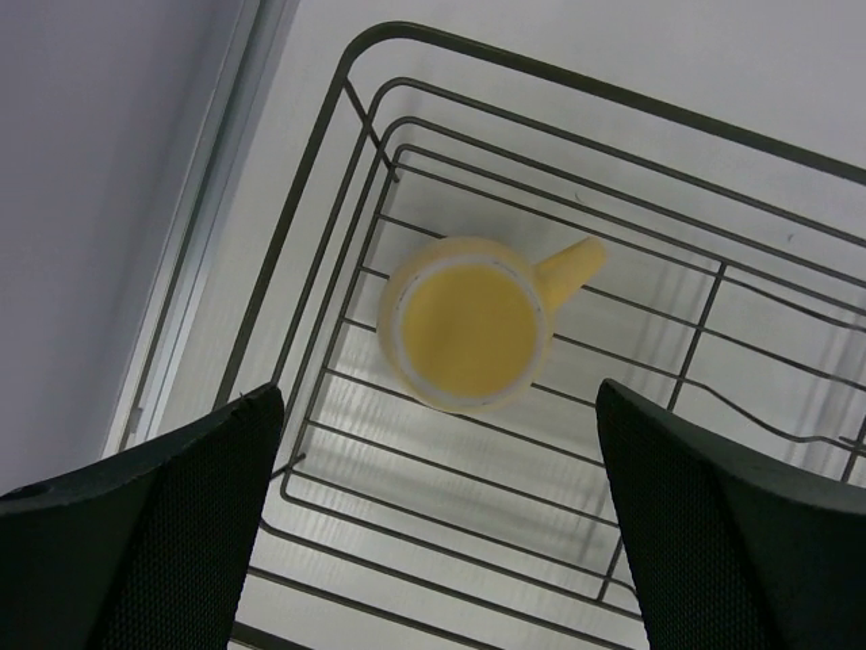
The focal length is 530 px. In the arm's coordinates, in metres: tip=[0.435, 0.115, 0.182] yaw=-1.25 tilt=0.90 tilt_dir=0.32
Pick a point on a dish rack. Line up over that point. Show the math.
Dish rack: pixel (458, 531)
Spot straight below the gripper: (436, 381)
Error right in the picture ≈ 0.010 m
Error up in the picture ≈ -0.099 m
Picture right, in the arm's axes = (cos(yaw), sin(yaw)) = (cos(-1.25), sin(-1.25)) = (0.315, -0.949)
Picture up, in the arm's axes = (-sin(yaw), cos(yaw)) = (0.949, 0.315)
Move = error right × picture right + error up × picture up = 0.010 × (0.315, -0.949) + (-0.099) × (0.949, 0.315) = (-0.091, -0.041) m
New position = tip + move = (0.435, 0.115) + (-0.091, -0.041) = (0.344, 0.074) m
Distance to move = √((-0.091)² + (-0.041)²) = 0.100 m
Lined up already (within 0.02 m)? 0.100 ≥ 0.02, so no
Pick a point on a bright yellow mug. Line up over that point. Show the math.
Bright yellow mug: pixel (467, 310)
Spot straight below the gripper: (436, 381)
Error right in the picture ≈ 0.012 m
Error up in the picture ≈ 0.026 m
Picture right, in the arm's axes = (cos(yaw), sin(yaw)) = (cos(-1.25), sin(-1.25)) = (0.315, -0.949)
Picture up, in the arm's axes = (-sin(yaw), cos(yaw)) = (0.949, 0.315)
Move = error right × picture right + error up × picture up = 0.012 × (0.315, -0.949) + 0.026 × (0.949, 0.315) = (0.028, -0.003) m
New position = tip + move = (0.435, 0.115) + (0.028, -0.003) = (0.463, 0.112) m
Distance to move = √(0.028² + (-0.003)²) = 0.028 m
Lined up already (within 0.02 m)? 0.028 ≥ 0.02, so no
